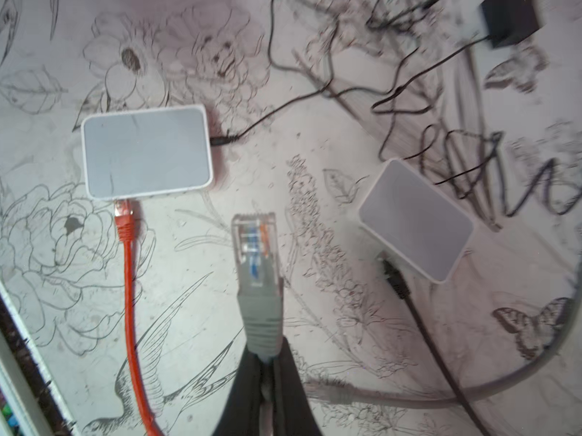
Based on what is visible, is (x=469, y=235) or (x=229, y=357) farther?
(x=469, y=235)

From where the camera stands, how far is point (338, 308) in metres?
0.243

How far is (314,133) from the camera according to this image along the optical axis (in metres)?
0.247

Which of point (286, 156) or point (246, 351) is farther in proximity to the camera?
point (286, 156)

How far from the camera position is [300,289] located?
0.775ft

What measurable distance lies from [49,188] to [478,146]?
1.384ft

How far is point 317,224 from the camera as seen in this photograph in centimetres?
24.3

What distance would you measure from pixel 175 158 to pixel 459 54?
0.313 meters

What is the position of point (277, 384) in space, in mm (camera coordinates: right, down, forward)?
(-4, 45, 72)

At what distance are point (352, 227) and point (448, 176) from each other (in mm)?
116

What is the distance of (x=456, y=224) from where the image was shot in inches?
9.68

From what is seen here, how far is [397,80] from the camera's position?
0.876 ft

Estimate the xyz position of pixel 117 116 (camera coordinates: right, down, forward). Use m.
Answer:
(-0.146, -0.080, 0.190)

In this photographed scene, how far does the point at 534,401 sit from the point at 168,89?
0.461m

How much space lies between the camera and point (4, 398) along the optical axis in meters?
0.184

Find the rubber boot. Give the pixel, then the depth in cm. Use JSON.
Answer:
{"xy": [262, 321], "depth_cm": 7.4}

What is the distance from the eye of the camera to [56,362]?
19.2 cm

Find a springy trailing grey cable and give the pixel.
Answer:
(488, 389)

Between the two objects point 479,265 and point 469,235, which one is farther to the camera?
point 479,265
